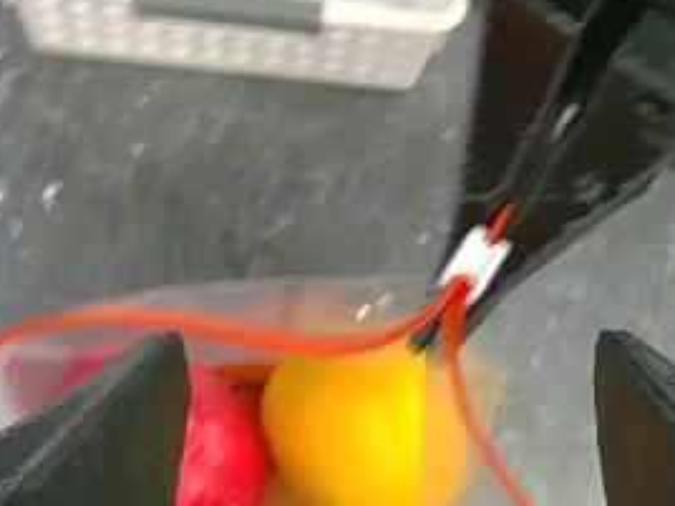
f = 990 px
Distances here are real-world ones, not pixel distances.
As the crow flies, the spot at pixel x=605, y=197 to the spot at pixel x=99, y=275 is 30.3 cm.
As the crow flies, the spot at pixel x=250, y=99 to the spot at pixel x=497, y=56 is 31.6 cm.
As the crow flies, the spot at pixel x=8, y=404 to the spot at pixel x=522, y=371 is 22.9 cm.
